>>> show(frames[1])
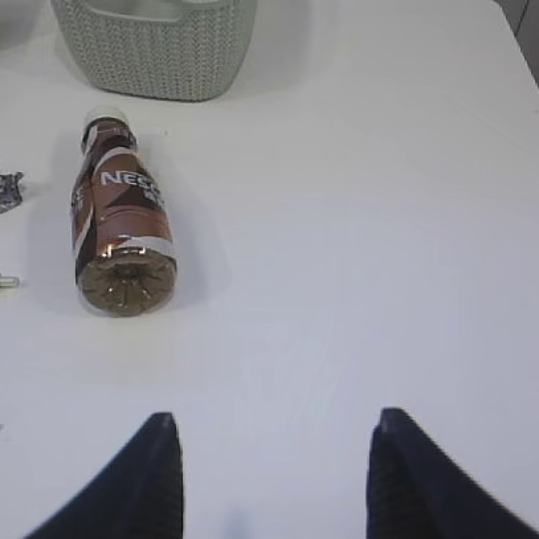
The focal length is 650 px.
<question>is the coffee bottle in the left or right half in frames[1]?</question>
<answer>left</answer>
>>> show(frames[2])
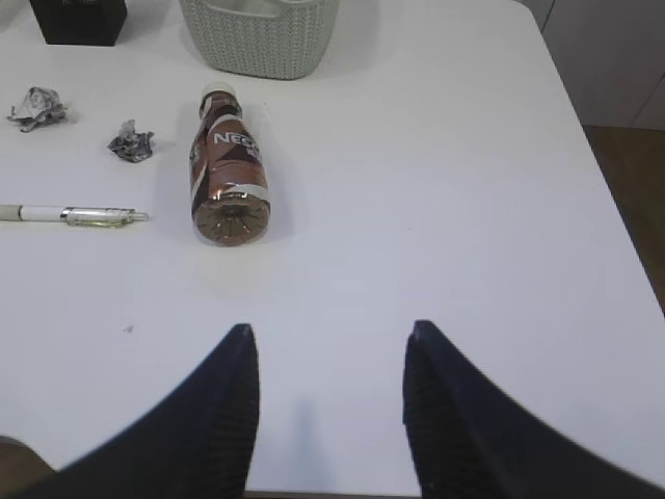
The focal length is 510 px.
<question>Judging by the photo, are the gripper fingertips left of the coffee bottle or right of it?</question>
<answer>right</answer>
